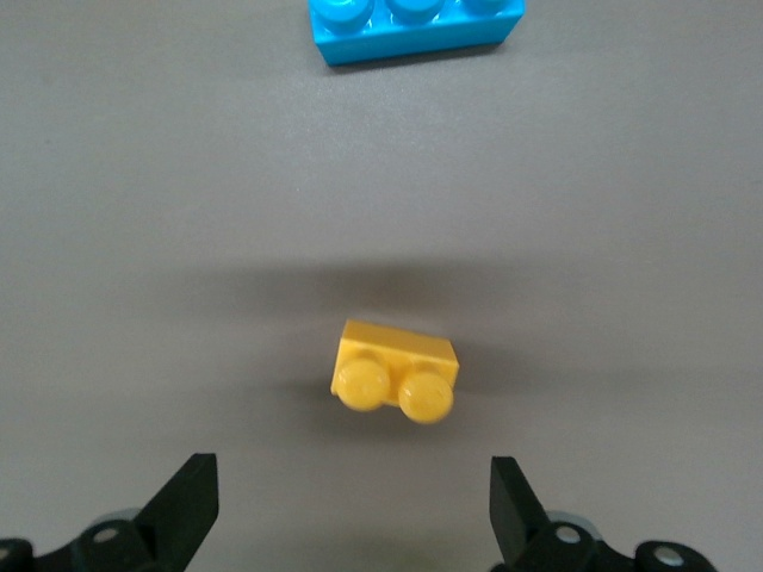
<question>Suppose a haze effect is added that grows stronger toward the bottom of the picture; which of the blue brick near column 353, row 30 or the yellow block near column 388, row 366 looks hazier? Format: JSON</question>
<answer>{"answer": "the yellow block"}</answer>
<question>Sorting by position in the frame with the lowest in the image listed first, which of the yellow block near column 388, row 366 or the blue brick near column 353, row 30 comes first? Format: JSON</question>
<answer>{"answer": "the yellow block"}</answer>
